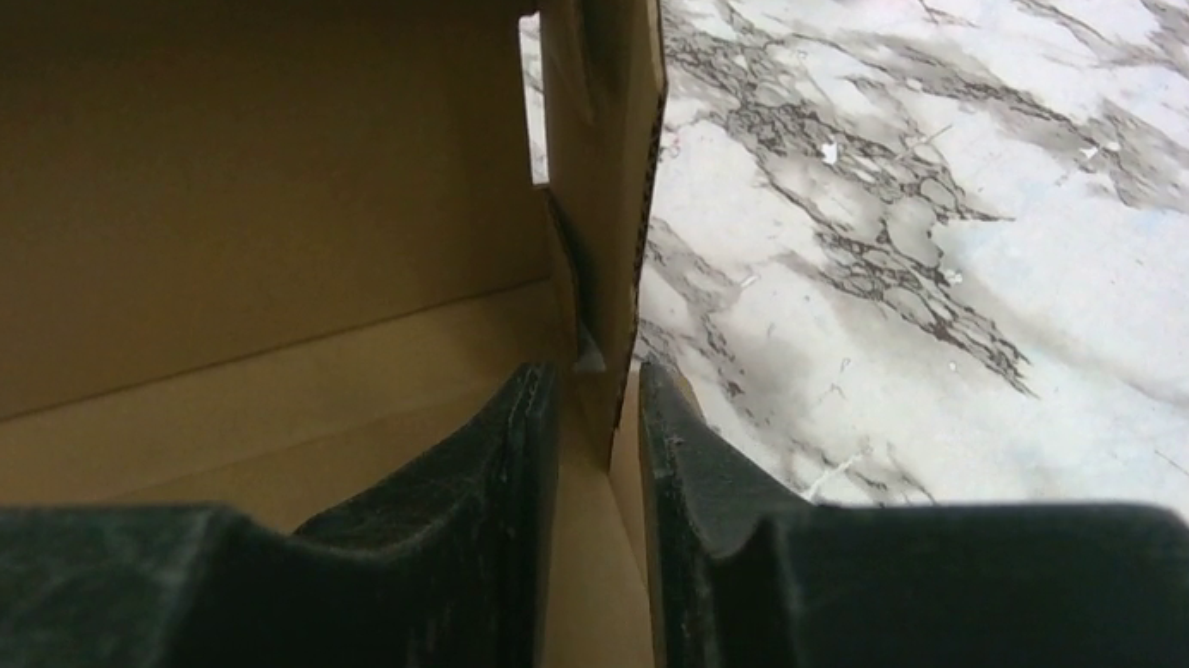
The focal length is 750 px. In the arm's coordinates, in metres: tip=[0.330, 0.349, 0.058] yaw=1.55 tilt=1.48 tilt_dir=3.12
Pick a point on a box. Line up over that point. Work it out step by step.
Box: at (241, 258)
Where the gripper would land: (597, 445)
Offset right in the image ≈ -0.079 m
Offset up in the image ≈ 0.028 m
Image right, in the arm's axes = (cos(yaw), sin(yaw)) = (cos(1.55), sin(1.55)) = (0.021, 1.000)
Image up, in the arm's axes = (-sin(yaw), cos(yaw)) = (-1.000, 0.021)
Move = offset right · image right + offset up · image up = -0.079 · (0.021, 1.000) + 0.028 · (-1.000, 0.021) = (-0.030, -0.078) m
Target = tip + move = (0.330, 0.349) + (-0.030, -0.078) = (0.300, 0.271) m
Length of the move = √((-0.030)² + (-0.078)²) = 0.084 m
Lined up before moving (within 0.02 m)? 0.084 ≥ 0.02, so no
